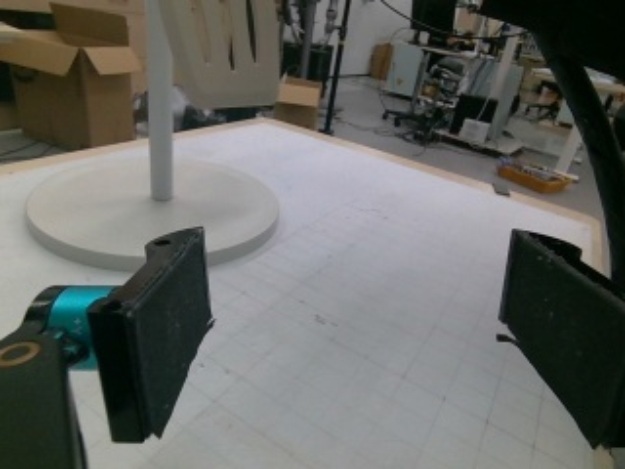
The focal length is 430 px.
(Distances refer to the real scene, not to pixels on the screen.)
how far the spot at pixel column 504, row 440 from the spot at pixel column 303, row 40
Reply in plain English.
~3636 mm
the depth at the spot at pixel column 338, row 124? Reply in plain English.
3527 mm, roughly.
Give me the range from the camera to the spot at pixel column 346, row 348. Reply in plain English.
260 mm or so.
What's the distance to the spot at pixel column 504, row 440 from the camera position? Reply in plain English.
Estimated at 216 mm.
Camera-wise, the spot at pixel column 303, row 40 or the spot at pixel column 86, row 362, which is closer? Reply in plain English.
The spot at pixel column 86, row 362 is closest.
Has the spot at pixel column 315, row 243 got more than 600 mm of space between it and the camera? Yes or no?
no
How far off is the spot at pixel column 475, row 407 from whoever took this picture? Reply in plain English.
The camera is 233 mm from the spot at pixel column 475, row 407.
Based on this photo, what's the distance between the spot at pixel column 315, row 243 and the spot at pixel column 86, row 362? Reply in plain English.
Estimated: 301 mm.
